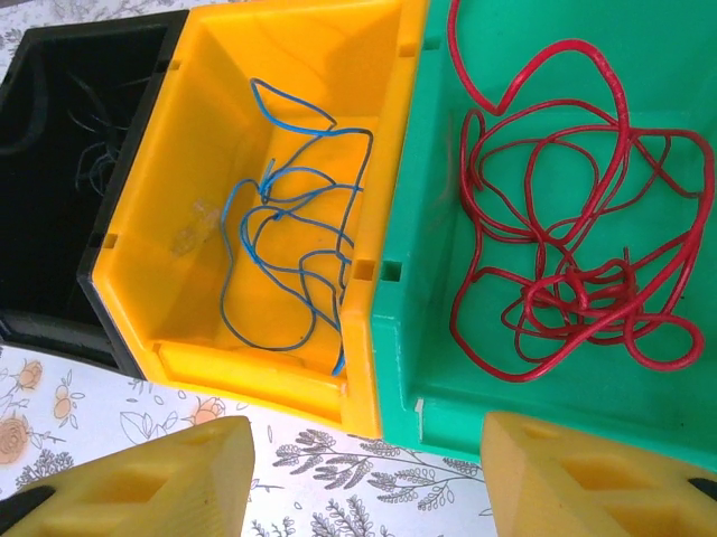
camera to the yellow bin @ (224, 67) distance pls
(Unit: mm) A rough figure will do. -> 235 millimeters
What's the extra depth of the spot at pixel (345, 132) beyond the green bin @ (398, 370) (mm)? A rough figure will do. -> 105 millimeters
Estimate how far from the lens the spot at pixel (441, 210) is. (Unit: mm) A rough figure will do. -> 186 millimeters
Say whether the spot at pixel (443, 446) is located less than 80 millimeters from the camera that shot this. Reply YES or NO. -> NO
